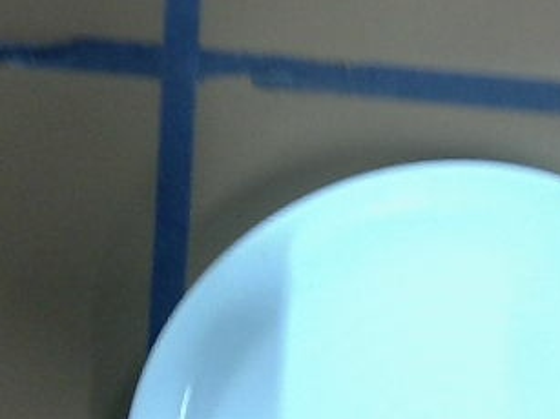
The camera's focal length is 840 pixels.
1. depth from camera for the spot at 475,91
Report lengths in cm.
25.0 cm.
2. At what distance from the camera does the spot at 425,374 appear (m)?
0.253 m.
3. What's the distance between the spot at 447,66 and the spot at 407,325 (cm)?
7.8 cm.
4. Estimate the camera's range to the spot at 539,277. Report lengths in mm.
249 mm.
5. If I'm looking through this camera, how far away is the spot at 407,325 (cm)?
25.2 cm.
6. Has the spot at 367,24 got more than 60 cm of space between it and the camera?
No.
